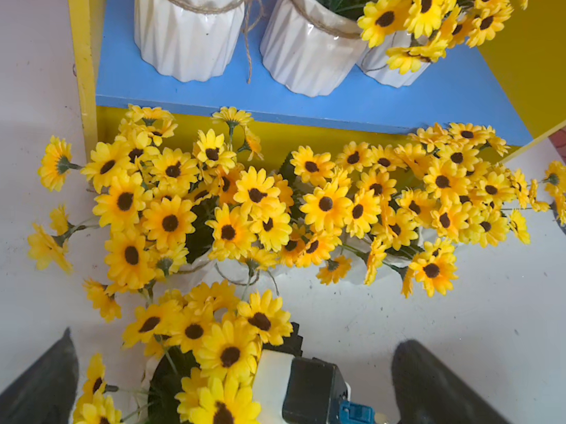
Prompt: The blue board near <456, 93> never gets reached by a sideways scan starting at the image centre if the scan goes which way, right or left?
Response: left

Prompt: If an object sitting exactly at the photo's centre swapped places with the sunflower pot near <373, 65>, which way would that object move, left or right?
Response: right

